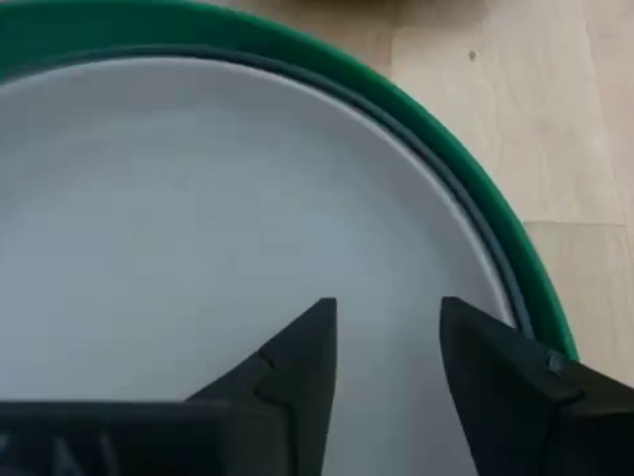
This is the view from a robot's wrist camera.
Depth-wise, along the approach, the white plate at (159, 210) lies in front of the fingers by 1.3 in.
The white plate at (159, 210) lies to the gripper's left.
